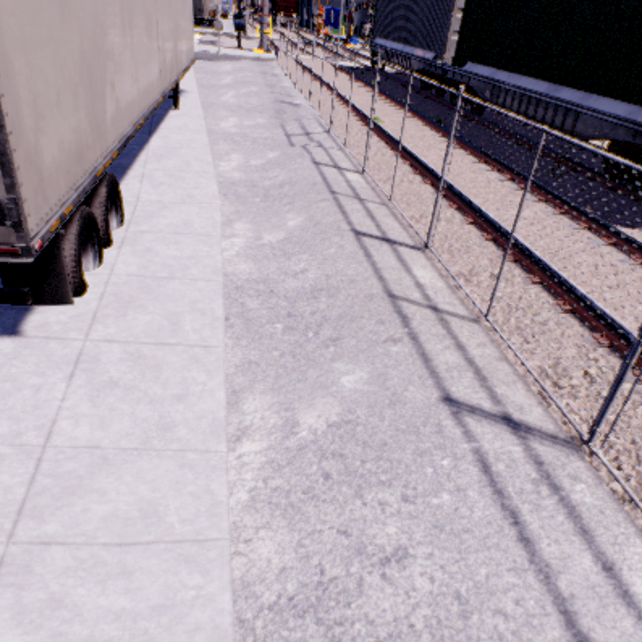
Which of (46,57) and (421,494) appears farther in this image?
(46,57)

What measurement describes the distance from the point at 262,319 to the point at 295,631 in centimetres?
381

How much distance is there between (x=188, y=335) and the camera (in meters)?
4.93

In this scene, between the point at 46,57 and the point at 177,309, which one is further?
the point at 177,309

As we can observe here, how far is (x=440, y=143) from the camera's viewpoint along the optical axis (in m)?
14.1

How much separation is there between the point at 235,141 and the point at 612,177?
925cm

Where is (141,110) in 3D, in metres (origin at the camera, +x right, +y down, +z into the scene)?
(-2.84, -3.32, 8.39)

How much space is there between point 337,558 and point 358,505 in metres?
0.42

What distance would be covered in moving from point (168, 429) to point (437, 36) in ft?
70.9

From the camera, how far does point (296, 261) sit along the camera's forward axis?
764cm

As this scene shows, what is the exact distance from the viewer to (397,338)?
5516 mm

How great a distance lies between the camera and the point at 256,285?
6975 mm

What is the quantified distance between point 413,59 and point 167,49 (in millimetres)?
15455

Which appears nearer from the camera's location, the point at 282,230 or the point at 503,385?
the point at 503,385

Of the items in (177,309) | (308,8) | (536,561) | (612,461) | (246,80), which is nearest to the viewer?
(536,561)

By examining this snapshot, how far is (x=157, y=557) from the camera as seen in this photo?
292 centimetres

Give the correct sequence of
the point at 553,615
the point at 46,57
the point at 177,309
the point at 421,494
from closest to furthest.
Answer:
1. the point at 553,615
2. the point at 421,494
3. the point at 46,57
4. the point at 177,309

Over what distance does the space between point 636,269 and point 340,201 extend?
486 cm

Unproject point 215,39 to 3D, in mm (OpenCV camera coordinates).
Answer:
(-8795, -23524, 44565)

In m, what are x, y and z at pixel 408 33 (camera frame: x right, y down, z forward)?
(4.04, -13.23, 24.38)

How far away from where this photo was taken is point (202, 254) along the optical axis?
6.54 m

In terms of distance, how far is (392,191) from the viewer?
30.6 feet

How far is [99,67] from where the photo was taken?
598cm
